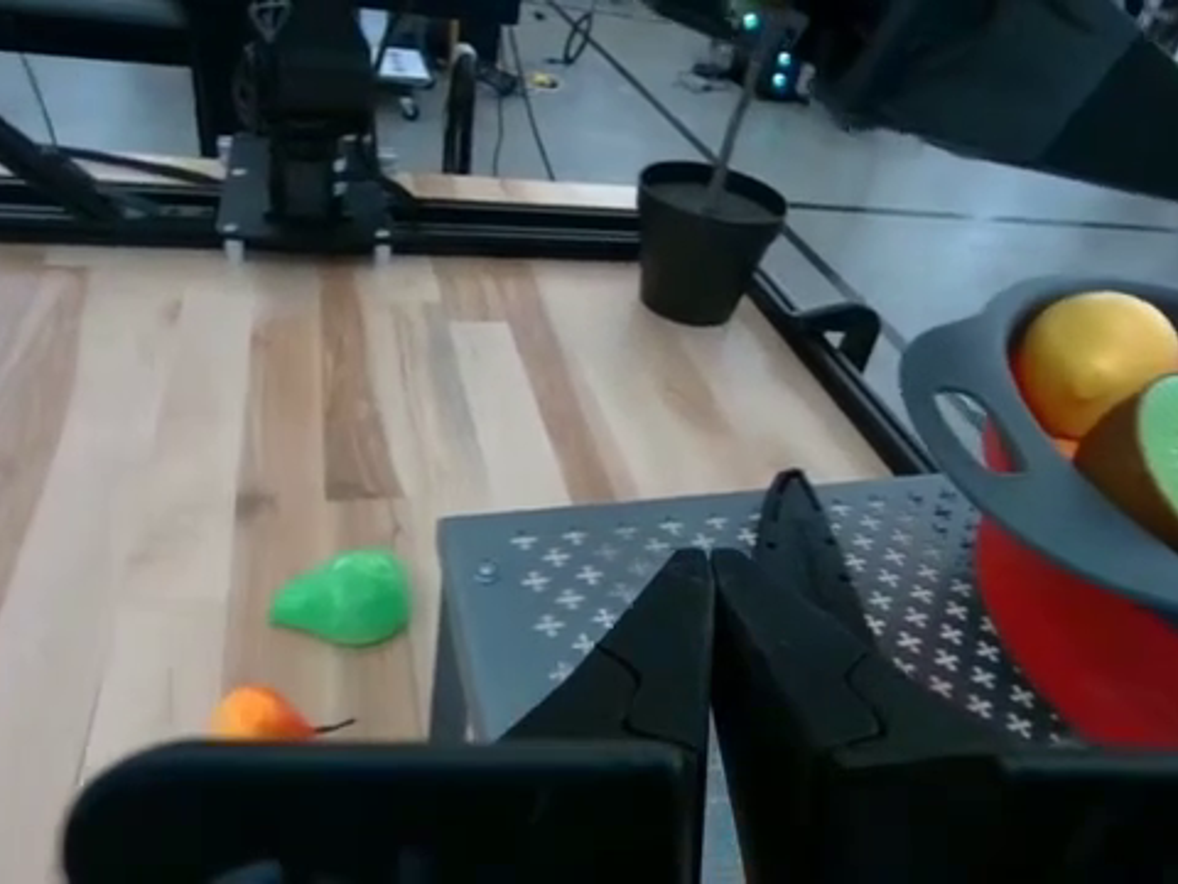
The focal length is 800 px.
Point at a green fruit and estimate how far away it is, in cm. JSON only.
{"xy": [342, 602], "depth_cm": 35.5}
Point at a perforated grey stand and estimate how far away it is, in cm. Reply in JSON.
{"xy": [548, 568], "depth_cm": 23.1}
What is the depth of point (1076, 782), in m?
0.035
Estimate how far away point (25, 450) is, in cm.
40.8
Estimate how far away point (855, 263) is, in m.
3.062
